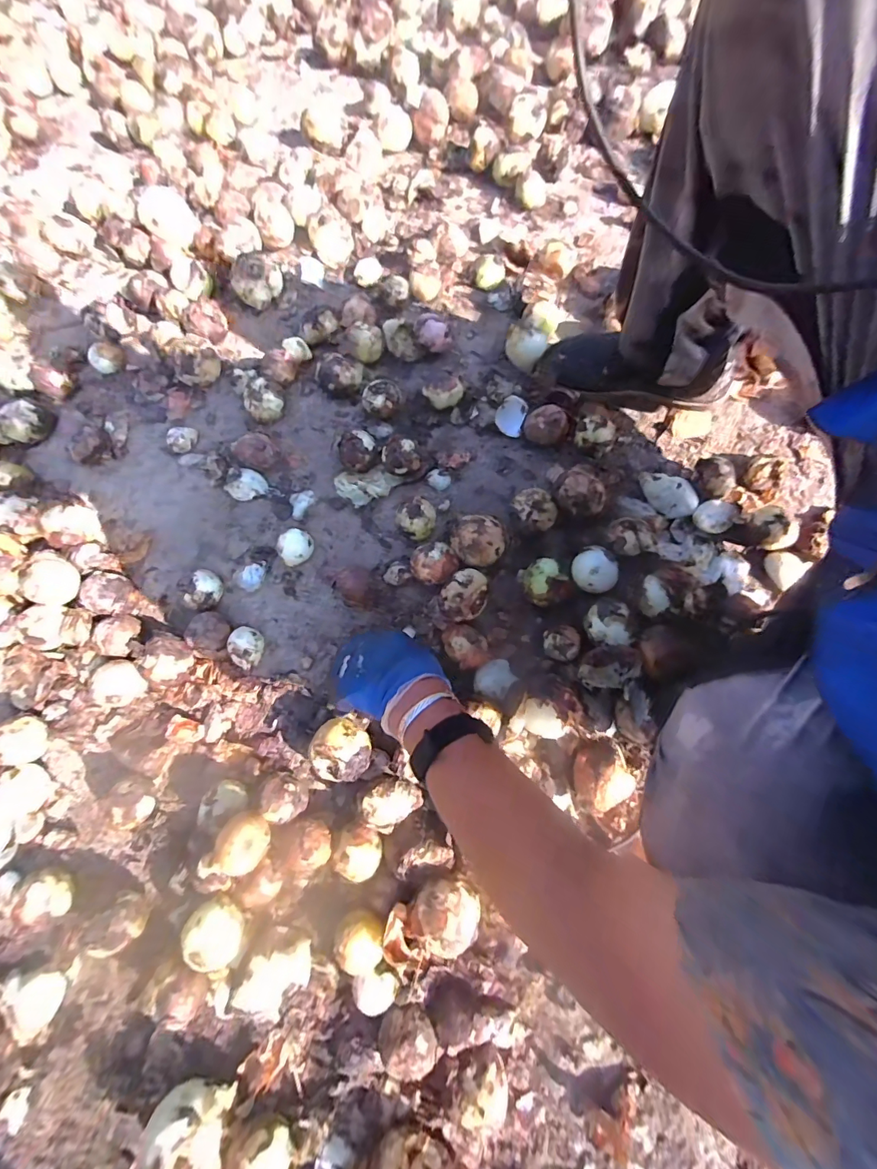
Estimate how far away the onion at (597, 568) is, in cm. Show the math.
Endpoints: (570, 570), (618, 570)
Physical span ≈ 6.3 cm
Span in the image = 618 - 570 = 48 px
Focal length ≈ 440 px
Depth = focal length · physical span / span in the image = 440 · 6.3 / 48 = 57.8 cm
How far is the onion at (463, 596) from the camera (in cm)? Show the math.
Endpoints: (464, 568), (464, 622)
Physical span ≈ 6.9 cm
Span in the image = 622 - 568 = 54 px
Depth = focal length · physical span / span in the image = 440 · 6.9 / 54 = 56.2 cm
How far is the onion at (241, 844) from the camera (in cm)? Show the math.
Endpoints: (241, 813), (241, 877)
Physical span ≈ 6.7 cm
Span in the image = 877 - 813 = 64 px
Depth = focal length · physical span / span in the image = 440 · 6.7 / 64 = 46.1 cm
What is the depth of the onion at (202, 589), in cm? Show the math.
Endpoints: (181, 589), (224, 589)
Physical span ≈ 5.7 cm
Span in the image = 224 - 181 = 43 px
Depth = focal length · physical span / span in the image = 440 · 5.7 / 43 = 58.3 cm
